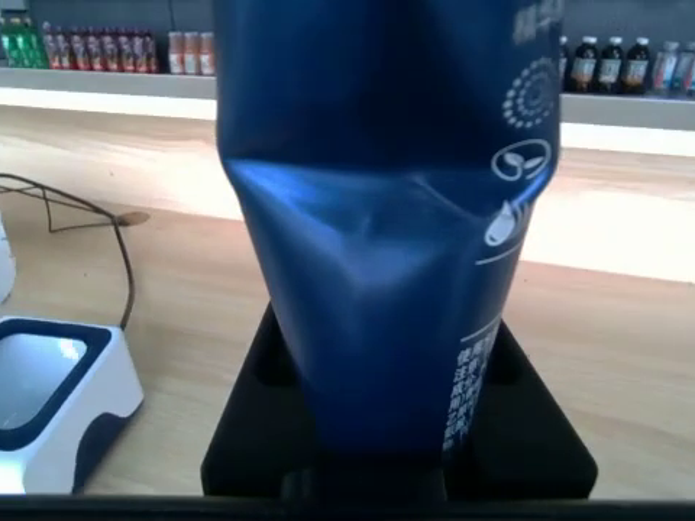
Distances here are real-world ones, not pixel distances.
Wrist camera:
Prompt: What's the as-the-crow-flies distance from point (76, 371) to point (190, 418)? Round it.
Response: roughly 4 in

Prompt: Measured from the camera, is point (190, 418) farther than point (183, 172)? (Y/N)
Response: N

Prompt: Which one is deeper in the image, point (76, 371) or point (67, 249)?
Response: point (67, 249)

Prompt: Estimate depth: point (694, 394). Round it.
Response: roughly 15 in

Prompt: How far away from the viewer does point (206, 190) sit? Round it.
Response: roughly 25 in

